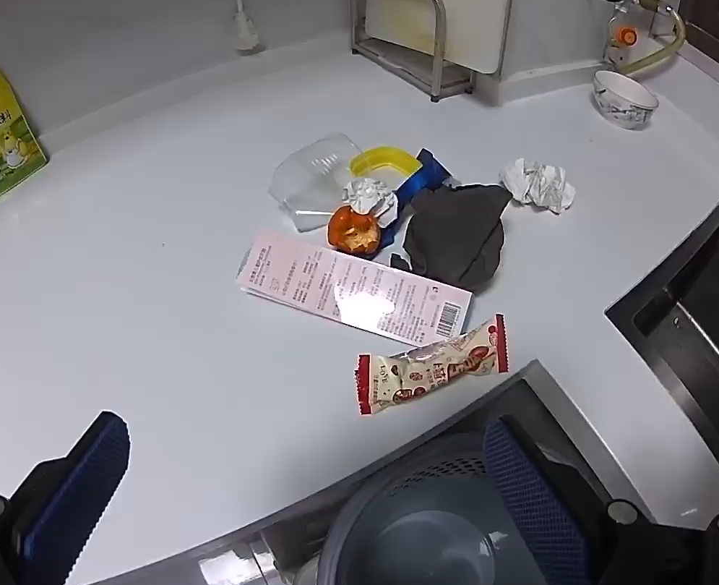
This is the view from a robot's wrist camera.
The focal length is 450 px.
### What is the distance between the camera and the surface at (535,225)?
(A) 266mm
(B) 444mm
(B)

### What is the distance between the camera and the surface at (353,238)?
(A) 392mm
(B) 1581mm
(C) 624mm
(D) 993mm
(A)

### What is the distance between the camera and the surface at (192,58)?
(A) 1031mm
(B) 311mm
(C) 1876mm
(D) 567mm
(D)

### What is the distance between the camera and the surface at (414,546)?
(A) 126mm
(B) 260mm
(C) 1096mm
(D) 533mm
(D)

